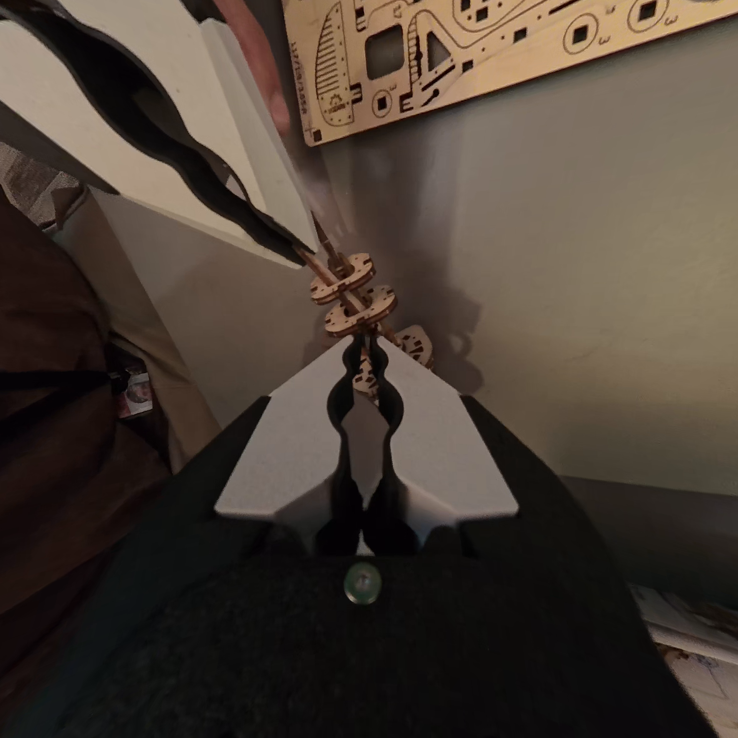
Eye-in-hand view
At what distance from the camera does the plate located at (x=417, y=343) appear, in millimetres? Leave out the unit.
154

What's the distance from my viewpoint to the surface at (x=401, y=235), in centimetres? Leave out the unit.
16.0

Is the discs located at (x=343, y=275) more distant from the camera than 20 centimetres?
no

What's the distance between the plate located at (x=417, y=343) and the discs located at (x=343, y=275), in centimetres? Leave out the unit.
4.9

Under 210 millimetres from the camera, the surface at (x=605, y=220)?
yes

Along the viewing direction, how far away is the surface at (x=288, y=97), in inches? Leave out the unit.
6.1

